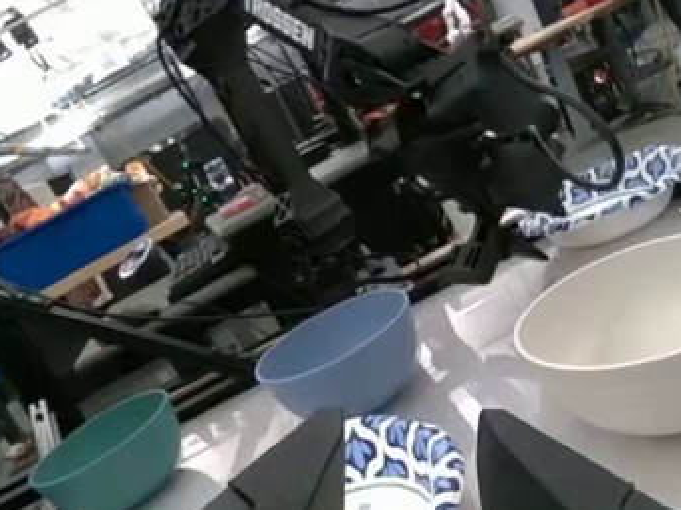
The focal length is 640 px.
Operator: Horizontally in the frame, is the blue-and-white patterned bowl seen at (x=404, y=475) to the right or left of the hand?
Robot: Right
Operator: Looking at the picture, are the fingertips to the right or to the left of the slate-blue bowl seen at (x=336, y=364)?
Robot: Right
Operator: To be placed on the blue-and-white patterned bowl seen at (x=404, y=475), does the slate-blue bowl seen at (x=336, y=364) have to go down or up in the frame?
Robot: Down
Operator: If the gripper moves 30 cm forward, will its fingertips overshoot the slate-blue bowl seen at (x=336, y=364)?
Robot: Nope
